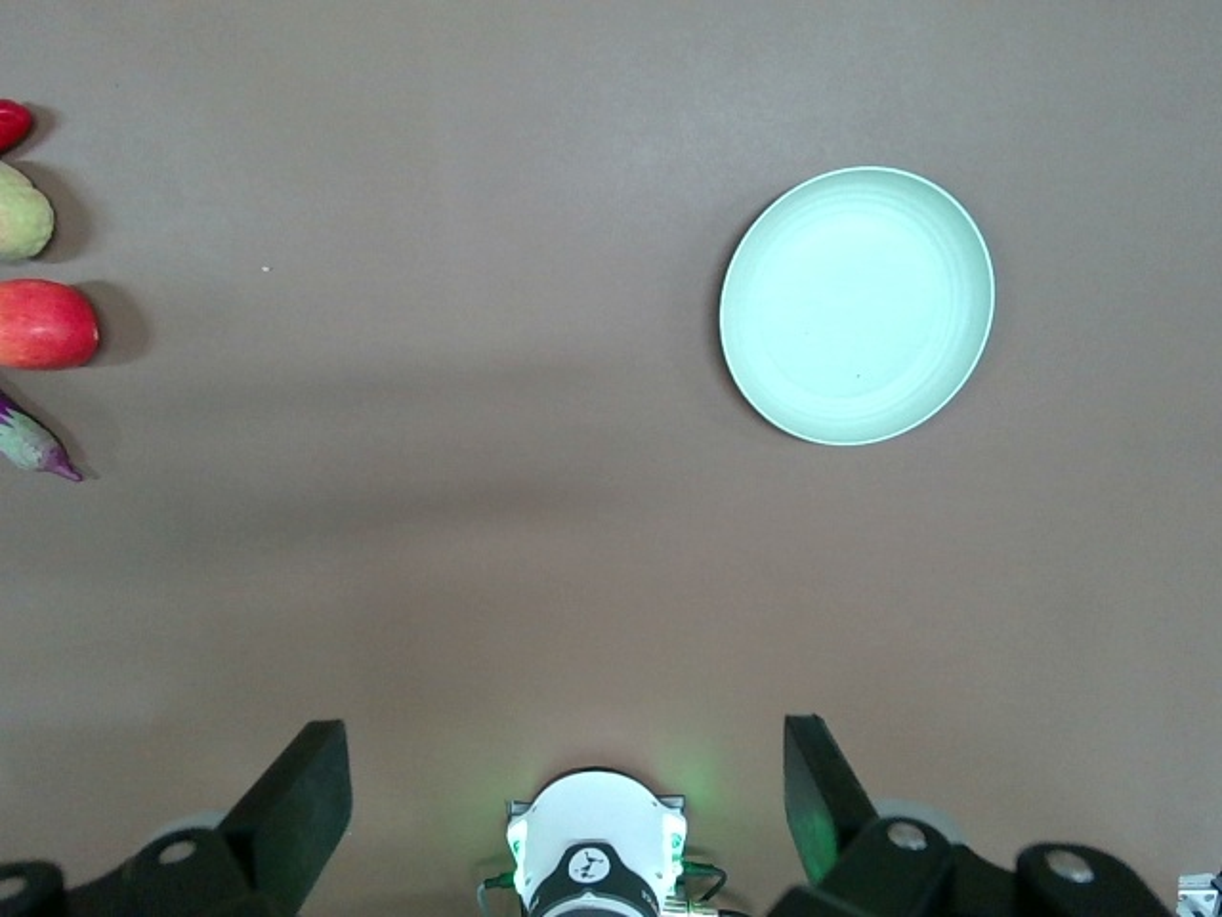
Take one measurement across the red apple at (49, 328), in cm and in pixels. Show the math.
True span ≈ 6.7 cm
Edges: (49, 281), (49, 367)
Span in pixels = 367 - 281 = 86 px
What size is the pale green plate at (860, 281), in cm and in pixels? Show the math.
True span ≈ 22.8 cm
Edges: (755, 407), (957, 205)
Span in pixels = √((957 - 755)² + (407 - 205)²) = 286 px
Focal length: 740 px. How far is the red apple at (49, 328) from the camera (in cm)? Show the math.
Depth = focal length × true span / span in pixels = 740 × 6.7 / 86 = 57.7 cm
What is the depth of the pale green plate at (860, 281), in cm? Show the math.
Depth = focal length × true span / span in pixels = 740 × 22.8 / 286 = 59.0 cm
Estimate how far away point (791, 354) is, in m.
0.631
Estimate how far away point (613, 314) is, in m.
0.625
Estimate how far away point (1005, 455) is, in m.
0.662
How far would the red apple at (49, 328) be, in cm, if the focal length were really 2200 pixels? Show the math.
Depth = focal length × true span / span in pixels = 2200 × 6.7 / 86 = 171.4 cm
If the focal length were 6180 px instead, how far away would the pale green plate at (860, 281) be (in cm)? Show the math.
Depth = focal length × true span / span in pixels = 6180 × 22.8 / 286 = 492.7 cm
